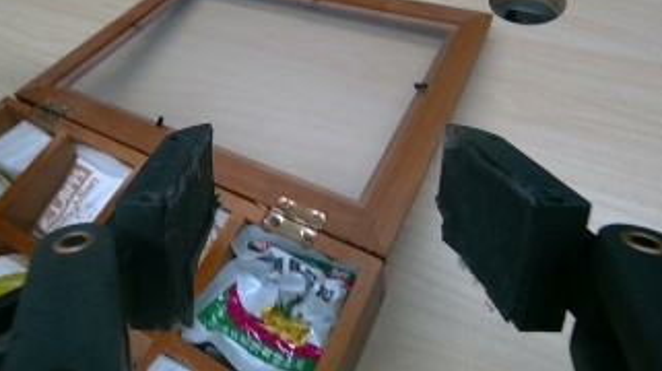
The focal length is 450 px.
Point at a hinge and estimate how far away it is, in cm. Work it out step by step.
Pixel: (295, 221)
Edges: (270, 210), (319, 231)
Size in pixels = √((319 - 270)² + (231 - 210)²) = 53 px
True size ≈ 2.4 cm
Depth = focal length × true size / size in pixels = 450 × 2.4 / 53 = 20.4 cm
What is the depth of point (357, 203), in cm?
20.2
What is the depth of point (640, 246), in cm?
6.2
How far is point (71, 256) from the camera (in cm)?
6.3
